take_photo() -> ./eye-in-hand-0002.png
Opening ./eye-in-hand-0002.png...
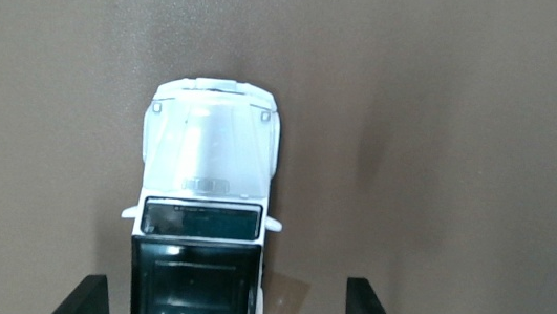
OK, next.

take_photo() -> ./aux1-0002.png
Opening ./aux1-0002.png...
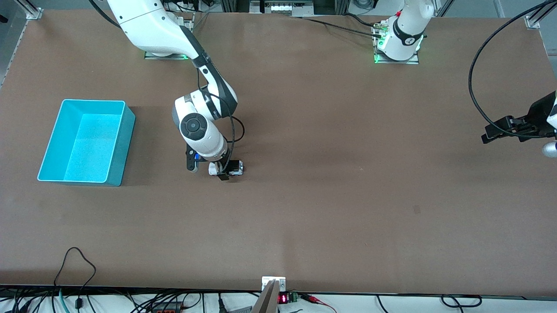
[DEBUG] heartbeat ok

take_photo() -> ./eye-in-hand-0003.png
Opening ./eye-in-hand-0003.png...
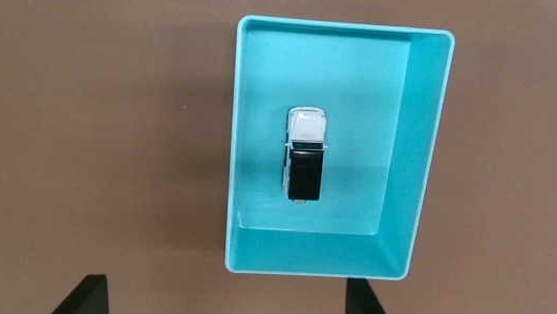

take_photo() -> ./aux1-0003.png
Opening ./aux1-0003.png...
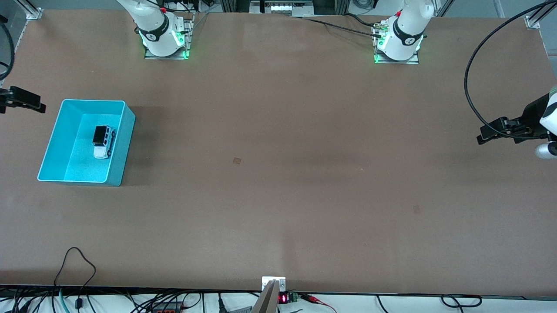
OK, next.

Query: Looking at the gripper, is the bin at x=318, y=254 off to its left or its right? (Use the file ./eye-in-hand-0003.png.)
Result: right
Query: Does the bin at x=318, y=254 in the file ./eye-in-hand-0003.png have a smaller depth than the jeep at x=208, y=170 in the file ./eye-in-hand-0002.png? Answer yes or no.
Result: no
